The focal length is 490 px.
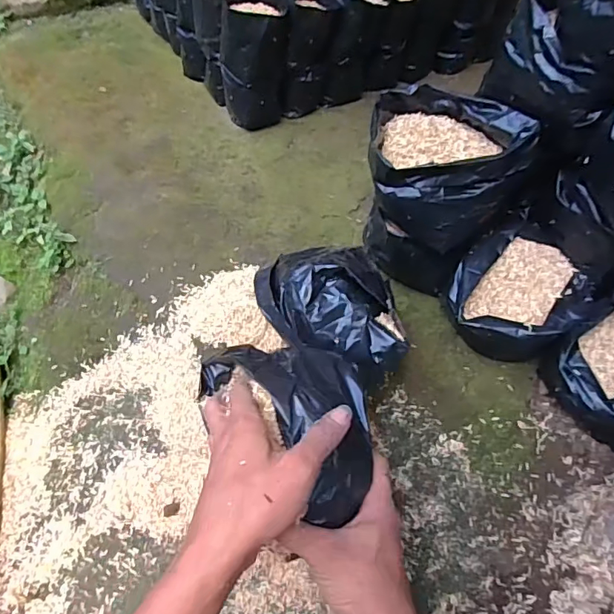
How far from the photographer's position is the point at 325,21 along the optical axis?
78.7 centimetres

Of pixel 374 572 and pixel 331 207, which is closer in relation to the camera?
pixel 374 572

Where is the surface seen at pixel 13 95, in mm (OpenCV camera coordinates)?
(-499, -354, 831)

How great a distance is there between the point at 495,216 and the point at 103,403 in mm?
511

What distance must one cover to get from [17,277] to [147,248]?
20.1cm

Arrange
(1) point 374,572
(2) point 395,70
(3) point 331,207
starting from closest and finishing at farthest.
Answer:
(1) point 374,572 < (3) point 331,207 < (2) point 395,70

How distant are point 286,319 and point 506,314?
243mm

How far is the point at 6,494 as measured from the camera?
51.9cm

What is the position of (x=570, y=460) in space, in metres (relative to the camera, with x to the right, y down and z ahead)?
(0.277, 0.166, 0.531)

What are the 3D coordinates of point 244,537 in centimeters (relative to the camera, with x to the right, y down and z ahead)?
(-3.9, 14.2, 28.6)

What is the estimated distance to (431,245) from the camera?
577 millimetres

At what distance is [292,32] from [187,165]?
0.796ft

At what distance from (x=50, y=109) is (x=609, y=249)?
0.80 m

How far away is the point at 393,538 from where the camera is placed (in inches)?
14.16

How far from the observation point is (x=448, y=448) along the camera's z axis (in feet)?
1.73

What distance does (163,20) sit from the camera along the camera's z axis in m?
0.94

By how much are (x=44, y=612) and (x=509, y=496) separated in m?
0.49

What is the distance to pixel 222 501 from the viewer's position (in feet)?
0.97

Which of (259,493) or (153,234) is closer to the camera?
(259,493)

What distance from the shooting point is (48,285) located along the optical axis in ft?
2.19

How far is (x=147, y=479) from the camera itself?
1.664ft

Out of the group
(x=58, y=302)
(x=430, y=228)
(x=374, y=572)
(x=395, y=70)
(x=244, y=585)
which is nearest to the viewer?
(x=374, y=572)

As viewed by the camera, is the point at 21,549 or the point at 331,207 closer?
the point at 21,549
